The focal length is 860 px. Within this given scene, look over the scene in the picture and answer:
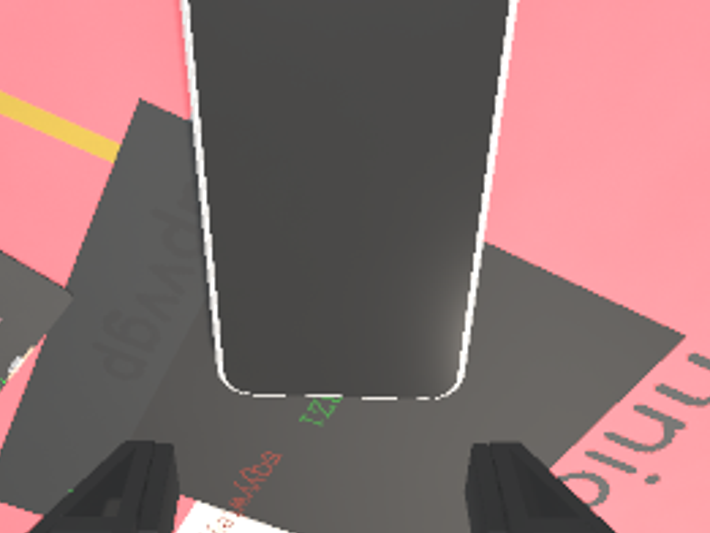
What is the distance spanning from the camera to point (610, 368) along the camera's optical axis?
0.879ft

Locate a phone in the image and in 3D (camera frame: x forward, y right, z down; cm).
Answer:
(346, 96), at (20.7, -0.2, -4.0)

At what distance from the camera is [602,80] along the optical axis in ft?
0.703

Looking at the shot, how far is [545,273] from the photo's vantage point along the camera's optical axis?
0.247m

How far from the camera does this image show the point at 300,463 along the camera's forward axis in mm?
294

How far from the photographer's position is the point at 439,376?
25.9cm
